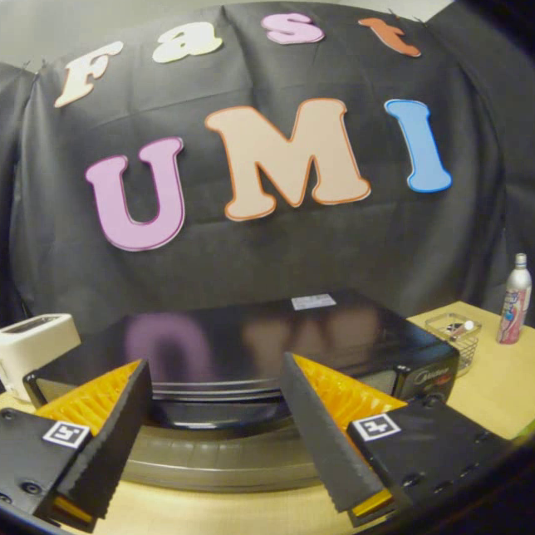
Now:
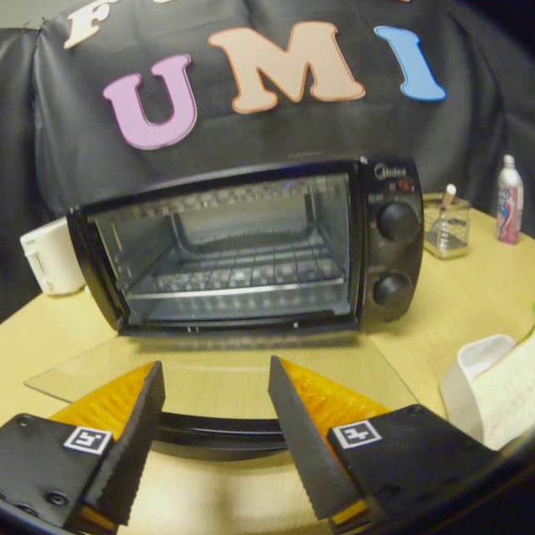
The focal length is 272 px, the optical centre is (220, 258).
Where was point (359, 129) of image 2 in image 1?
[360, 234]
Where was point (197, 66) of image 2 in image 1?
[189, 154]
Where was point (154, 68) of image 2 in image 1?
[142, 152]
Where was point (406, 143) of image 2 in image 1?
[408, 247]
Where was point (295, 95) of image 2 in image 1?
[295, 198]
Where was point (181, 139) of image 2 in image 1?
[165, 243]
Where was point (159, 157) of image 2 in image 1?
[139, 260]
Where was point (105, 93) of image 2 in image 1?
[88, 175]
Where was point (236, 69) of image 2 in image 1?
[233, 163]
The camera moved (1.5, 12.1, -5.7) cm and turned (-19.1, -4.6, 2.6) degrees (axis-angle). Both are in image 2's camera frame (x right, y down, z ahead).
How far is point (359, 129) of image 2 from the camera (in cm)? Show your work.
Same point in image 1: (360, 234)
Lens distortion: too large to triangulate
Estimated depth ≈ 56.2 cm
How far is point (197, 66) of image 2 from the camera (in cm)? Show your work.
Same point in image 1: (189, 154)
Lens distortion: too large to triangulate
Estimated depth ≈ 56.4 cm
